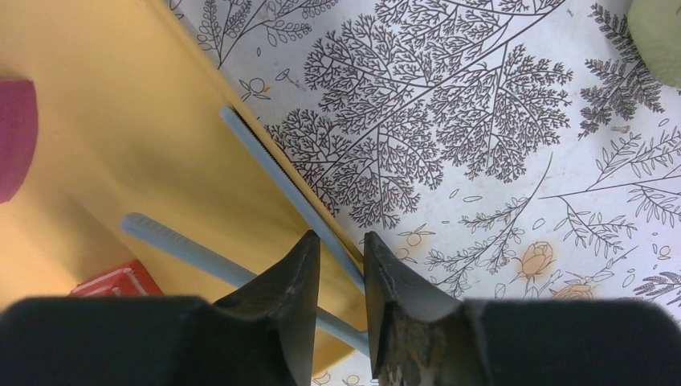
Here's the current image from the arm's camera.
Query: Say which is nearer to the lens: the surface at (492, 247) or the surface at (584, 63).
Result: the surface at (584, 63)
Query: Say which is nearer to the lens: the surface at (324, 244) or the surface at (141, 223).
Result: the surface at (141, 223)
Query: Let me know the depth of the surface at (230, 209).
Result: ~5.8 inches
Query: What's the distance from my viewpoint to the surface at (250, 186)?
Result: ~5.7 inches
Query: Please give distance of the surface at (492, 247) from the surface at (230, 209).
Result: ~4.9 inches
Query: What's the range from the camera to the surface at (152, 233)?
Result: ~5.1 inches
